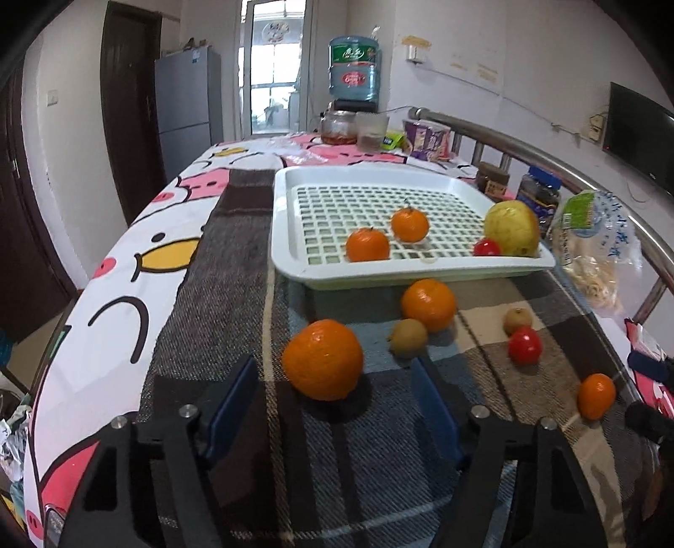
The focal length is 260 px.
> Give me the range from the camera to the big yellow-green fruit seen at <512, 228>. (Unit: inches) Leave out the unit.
8.4
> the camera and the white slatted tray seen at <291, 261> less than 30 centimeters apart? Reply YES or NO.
YES.
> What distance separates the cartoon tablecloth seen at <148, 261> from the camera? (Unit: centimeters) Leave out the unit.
23.4
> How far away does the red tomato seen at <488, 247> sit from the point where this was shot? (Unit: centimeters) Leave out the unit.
22.0
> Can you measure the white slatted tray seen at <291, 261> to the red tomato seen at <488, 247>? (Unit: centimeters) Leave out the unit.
18.7
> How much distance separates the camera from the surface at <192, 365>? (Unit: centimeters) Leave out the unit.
14.8
